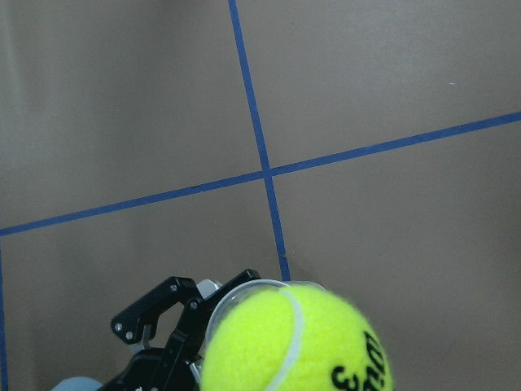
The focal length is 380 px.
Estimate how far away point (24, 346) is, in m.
0.504
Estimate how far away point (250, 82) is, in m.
0.490
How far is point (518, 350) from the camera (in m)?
0.389
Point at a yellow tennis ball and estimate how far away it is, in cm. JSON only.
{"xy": [295, 337], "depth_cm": 12.0}
